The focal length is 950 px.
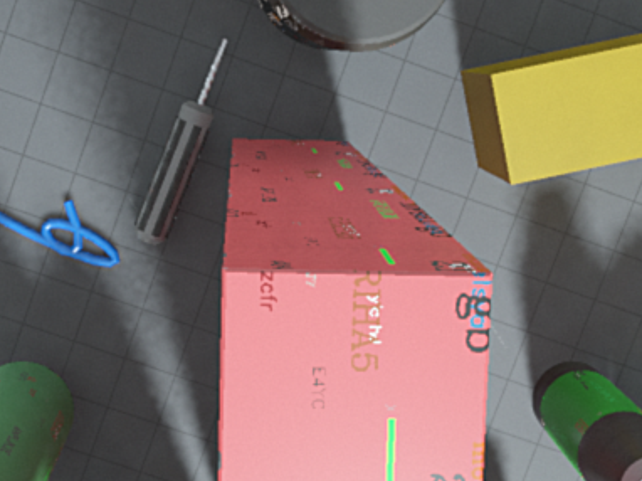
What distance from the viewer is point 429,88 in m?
0.491

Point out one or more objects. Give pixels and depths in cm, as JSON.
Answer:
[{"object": "bottle", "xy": [617, 449], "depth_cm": 43.8}, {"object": "box", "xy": [347, 406], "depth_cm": 21.8}]

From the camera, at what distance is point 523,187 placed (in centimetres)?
50.6

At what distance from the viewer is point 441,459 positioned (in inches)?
8.75

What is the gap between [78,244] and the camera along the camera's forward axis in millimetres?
487

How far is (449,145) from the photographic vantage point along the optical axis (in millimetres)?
498

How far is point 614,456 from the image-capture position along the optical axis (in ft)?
1.436

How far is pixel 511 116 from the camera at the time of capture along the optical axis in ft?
1.425
